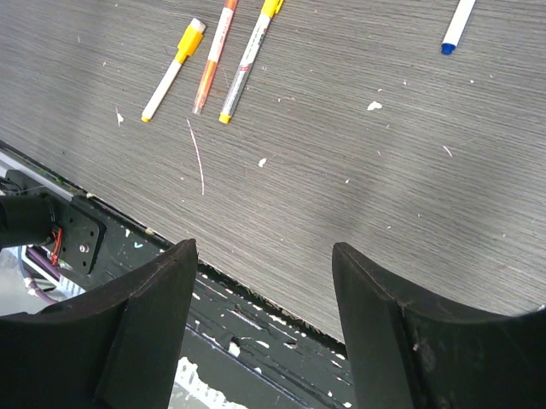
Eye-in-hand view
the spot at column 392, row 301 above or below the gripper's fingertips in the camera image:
below
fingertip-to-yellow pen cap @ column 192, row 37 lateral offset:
71 mm left
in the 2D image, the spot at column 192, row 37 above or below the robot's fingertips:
above
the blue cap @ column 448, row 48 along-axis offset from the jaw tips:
157 mm
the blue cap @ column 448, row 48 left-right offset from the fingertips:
130 mm right
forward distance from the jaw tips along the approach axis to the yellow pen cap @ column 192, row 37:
250 mm
